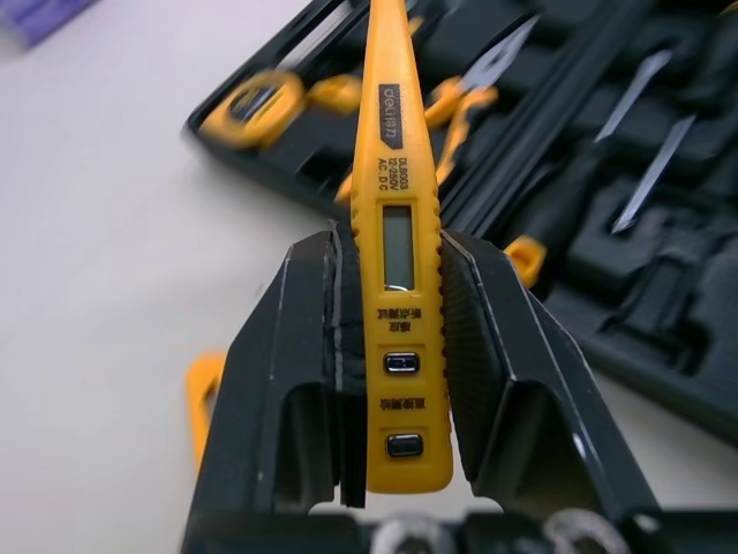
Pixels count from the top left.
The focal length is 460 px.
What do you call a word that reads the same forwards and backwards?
It is called a palindrome.
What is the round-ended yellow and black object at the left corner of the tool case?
It looks like a tape measure.
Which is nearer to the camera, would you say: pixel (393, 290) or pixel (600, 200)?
pixel (393, 290)
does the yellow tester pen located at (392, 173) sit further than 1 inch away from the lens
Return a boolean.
true
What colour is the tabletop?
The tabletop is white.
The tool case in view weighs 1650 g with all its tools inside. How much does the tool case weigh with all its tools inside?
It weighs 1650 g.
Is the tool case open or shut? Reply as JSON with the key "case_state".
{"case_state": "open"}
